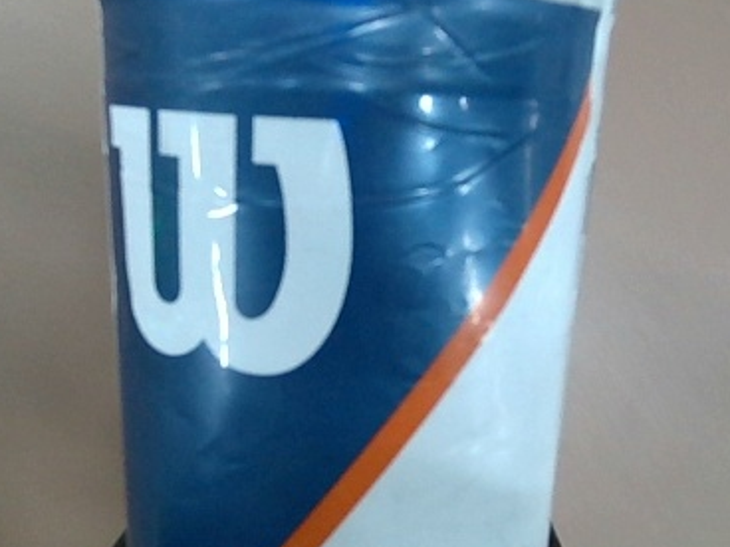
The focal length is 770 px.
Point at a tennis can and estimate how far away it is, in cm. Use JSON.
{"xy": [348, 320], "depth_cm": 8.8}
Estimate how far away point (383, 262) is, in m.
0.087
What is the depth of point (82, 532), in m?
0.293
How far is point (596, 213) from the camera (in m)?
0.294
